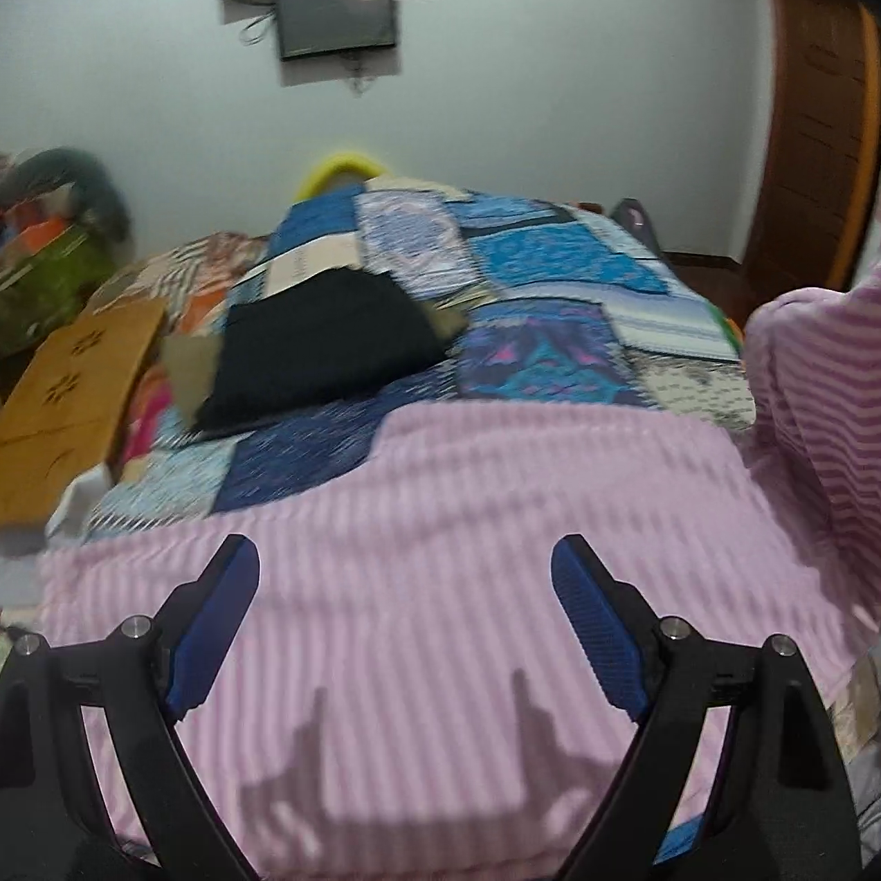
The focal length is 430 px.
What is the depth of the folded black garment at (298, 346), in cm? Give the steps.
True span: about 23.3 cm
Endpoints: (215, 371), (430, 307)
Span in pixels = sqrt((430 - 215)^2 + (371 - 307)^2) = 224 px
Distance = focal length * true span / span in pixels = 430 * 23.3 / 224 = 44.7 cm
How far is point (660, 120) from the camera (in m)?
1.221
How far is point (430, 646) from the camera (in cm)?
19.1
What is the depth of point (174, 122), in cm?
105.3
